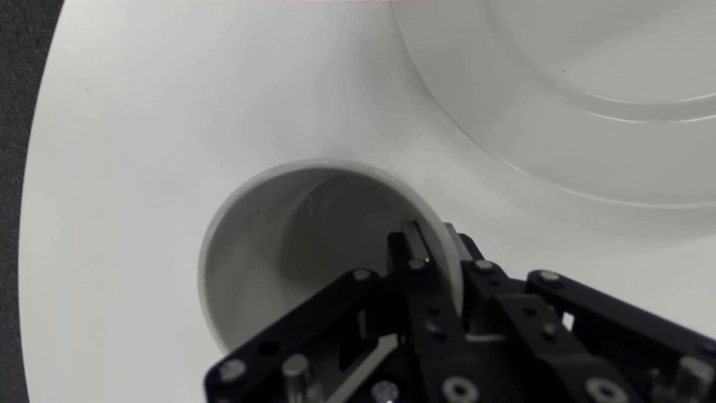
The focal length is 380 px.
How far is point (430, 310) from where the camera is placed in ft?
0.310

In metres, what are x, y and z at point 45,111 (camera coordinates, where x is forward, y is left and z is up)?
(0.263, 0.210, 0.061)

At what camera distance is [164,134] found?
248 millimetres

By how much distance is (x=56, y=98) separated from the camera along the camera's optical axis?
0.259 metres

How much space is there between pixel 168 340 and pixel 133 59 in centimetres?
19.6

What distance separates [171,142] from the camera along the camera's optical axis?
248 millimetres

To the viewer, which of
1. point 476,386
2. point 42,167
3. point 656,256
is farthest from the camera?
point 42,167

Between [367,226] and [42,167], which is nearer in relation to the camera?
[367,226]

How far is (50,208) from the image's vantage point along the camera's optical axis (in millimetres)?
278

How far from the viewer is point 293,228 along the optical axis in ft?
0.689

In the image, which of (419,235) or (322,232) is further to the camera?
(322,232)

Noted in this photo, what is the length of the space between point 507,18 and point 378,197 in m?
0.110

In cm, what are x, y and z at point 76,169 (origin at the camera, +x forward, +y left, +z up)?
(26.7, 19.2, 2.2)

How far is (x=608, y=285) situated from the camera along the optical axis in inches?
8.25

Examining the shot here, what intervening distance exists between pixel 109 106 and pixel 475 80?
23.0 centimetres

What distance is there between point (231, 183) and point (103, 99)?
10.3 cm

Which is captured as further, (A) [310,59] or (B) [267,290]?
(A) [310,59]

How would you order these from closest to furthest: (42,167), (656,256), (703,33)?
1. (703,33)
2. (656,256)
3. (42,167)

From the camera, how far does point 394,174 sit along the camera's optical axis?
222 mm

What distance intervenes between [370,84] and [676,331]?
17.0 cm

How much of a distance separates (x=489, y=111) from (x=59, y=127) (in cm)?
27.9

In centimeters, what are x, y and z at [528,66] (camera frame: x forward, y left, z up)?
(18.7, -8.6, 6.6)

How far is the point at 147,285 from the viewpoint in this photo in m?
0.275
